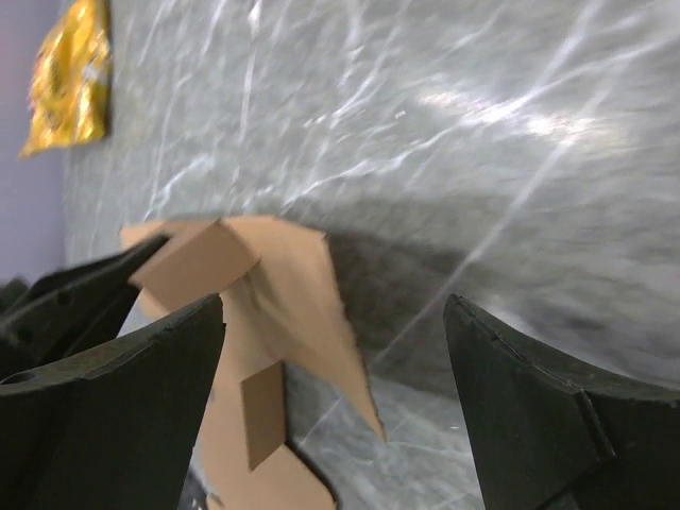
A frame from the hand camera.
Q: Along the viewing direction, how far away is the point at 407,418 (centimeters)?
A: 21.5 centimeters
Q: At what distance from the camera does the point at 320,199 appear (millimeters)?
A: 243 millimeters
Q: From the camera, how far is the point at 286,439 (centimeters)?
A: 29.5 centimeters
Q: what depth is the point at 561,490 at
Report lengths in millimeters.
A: 71 millimeters
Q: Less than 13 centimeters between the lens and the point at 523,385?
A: Yes
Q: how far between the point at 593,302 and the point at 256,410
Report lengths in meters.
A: 0.213 meters
